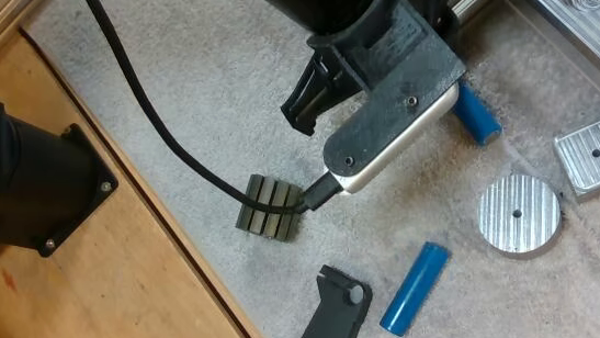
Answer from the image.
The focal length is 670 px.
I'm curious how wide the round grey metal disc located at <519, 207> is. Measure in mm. 48 mm
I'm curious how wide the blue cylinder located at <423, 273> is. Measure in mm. 18 mm
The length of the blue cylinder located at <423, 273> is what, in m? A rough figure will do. 0.07 m
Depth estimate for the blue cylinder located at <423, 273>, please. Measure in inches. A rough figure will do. 17 in
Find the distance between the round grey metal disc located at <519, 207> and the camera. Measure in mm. 413 mm
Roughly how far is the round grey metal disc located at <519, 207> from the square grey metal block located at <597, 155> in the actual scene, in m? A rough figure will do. 0.05 m
